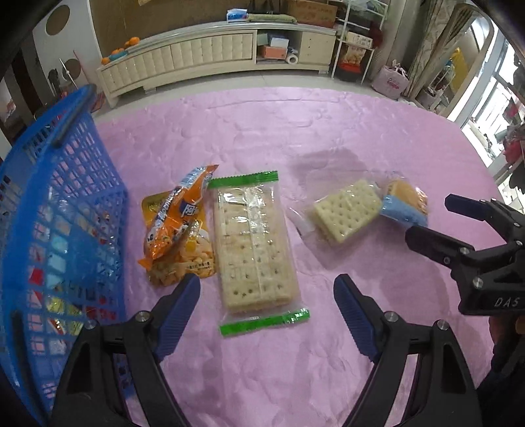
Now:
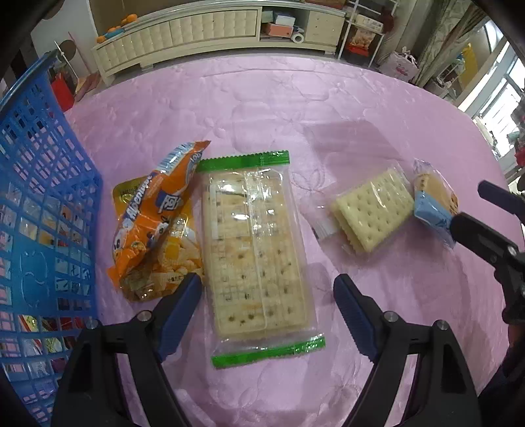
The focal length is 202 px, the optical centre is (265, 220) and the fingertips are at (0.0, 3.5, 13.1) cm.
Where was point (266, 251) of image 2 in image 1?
[261, 243]
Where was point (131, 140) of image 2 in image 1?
[151, 162]
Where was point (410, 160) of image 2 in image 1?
[383, 171]
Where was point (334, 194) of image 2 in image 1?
[313, 201]
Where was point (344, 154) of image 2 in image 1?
[324, 170]
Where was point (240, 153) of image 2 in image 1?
[241, 173]
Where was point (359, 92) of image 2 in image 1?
[340, 115]
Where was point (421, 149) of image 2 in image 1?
[397, 160]
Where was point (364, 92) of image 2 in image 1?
[345, 114]
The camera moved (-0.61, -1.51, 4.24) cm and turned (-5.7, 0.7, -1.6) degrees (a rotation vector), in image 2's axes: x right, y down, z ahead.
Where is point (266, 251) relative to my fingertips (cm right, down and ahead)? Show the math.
Match in image 1: (261, 243)
Lens distortion: small
Without the rotation = (261, 243) rotated by (5.7, -0.7, 1.6) degrees = (258, 223)
Disparity in y = 223 - 251 = -28 px
Pixels from centre = 223 - 220 = 3 px
Depth = (focal length · move down - pixels from centre · move ahead) / disparity = (202 · (-1.51) - 3 · 4.24) / (-28) = (-305.02 - 12.72) / (-28) = -317.74 / (-28) = 11.3 cm
Right of the camera = (x - centre x) · depth / focal length = (266 - 265) · 11.3 / 202 = 0.1 cm
Down from the camera = (y - centre y) · depth / focal length = (251 - 220) · 11.3 / 202 = 1.7 cm
Offset = (right, down, depth) - fingertips = (0.1, 1.7, 11.3) - (0.0, 3.5, 13.1) = (0.1, -1.8, -1.8) cm
Between the fingers? no
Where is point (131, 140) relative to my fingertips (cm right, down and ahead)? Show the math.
Match in image 1: (151, 162)
Lens distortion: too large to triangulate
Estimated depth ≈ 14.4 cm
Right of the camera ≈ -12.4 cm
Down from the camera ≈ -7.3 cm
Offset = (right, down, depth) - fingertips = (-12.4, -7.3, 14.4) - (0.0, 3.5, 13.1) = (-12.4, -10.8, 1.3) cm
Between the fingers? no
